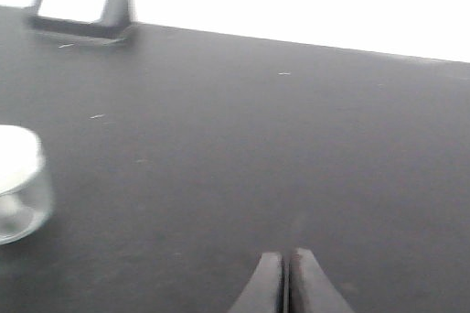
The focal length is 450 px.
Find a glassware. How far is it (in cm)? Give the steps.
Location: (15, 186)
Edges: (23, 127), (23, 237)
Apparent size = 237 − 127 = 110 px
True size ≈ 9.6 cm
Distance = focal length × true size ÷ apparent size = 450 × 9.6 ÷ 110 = 39.3 cm
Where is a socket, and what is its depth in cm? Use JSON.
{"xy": [80, 8], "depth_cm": 72.2}
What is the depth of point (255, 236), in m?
0.432
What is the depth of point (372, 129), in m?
0.600
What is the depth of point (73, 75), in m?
0.636
